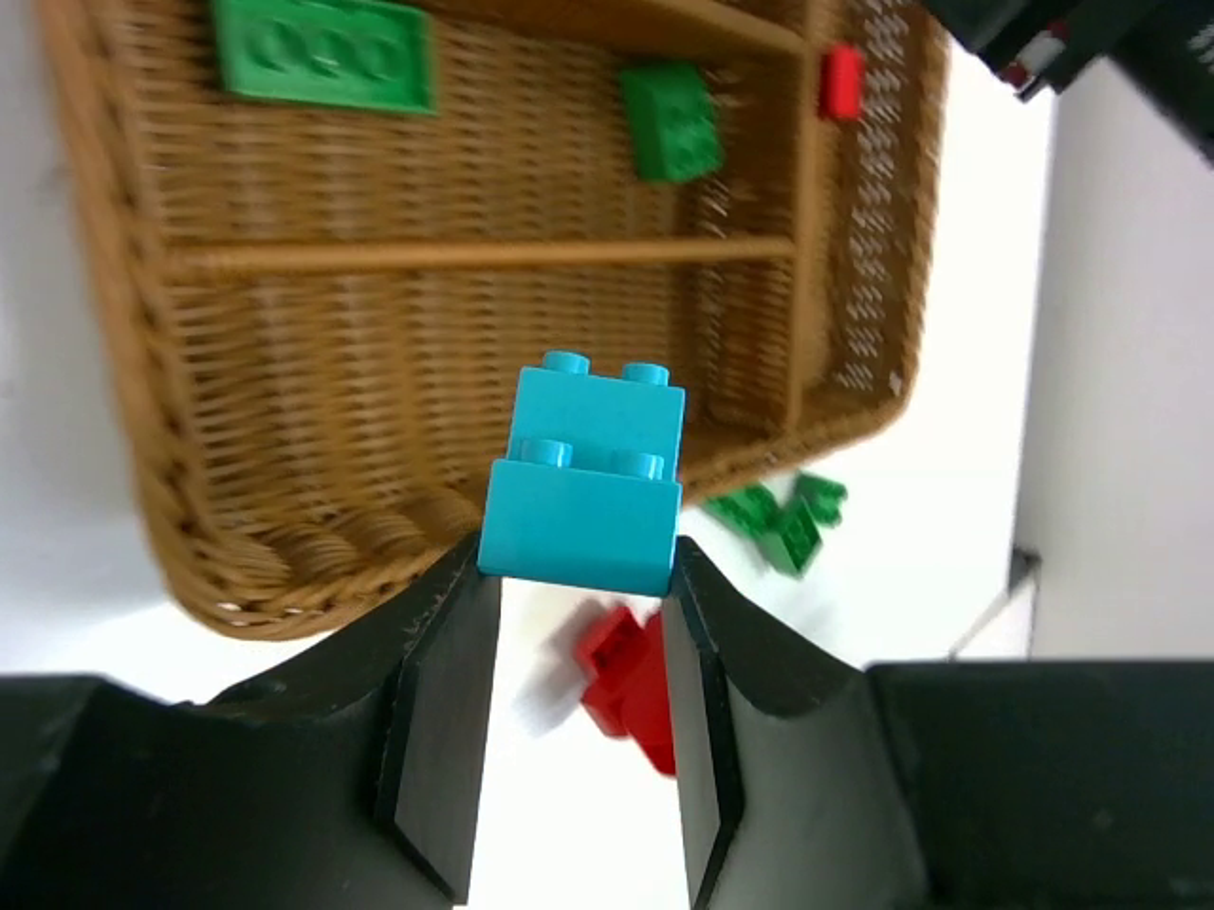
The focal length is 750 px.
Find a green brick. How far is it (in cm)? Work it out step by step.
Position in the image: (323, 52)
Edge pixels: (220, 56), (431, 56)
Span in pixels = 431 - 220 = 211 px
True span: about 6.6 cm
Distance = focal length * true span / span in pixels = 750 * 6.6 / 211 = 23.5 cm
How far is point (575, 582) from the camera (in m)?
0.123
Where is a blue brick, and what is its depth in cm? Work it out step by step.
Position in the image: (583, 503)
Edge pixels: (499, 459), (678, 484)
Span in pixels = sqrt((678 - 499)^2 + (484 - 459)^2) = 181 px
True span: about 3.0 cm
Distance = focal length * true span / span in pixels = 750 * 3.0 / 181 = 12.4 cm
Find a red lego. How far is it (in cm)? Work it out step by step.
Position in the image: (841, 99)
Edge pixels: (841, 46), (841, 120)
Span in pixels = 120 - 46 = 74 px
True span: about 3.5 cm
Distance = focal length * true span / span in pixels = 750 * 3.5 / 74 = 35.5 cm
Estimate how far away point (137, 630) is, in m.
0.235
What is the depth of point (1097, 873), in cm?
2.8
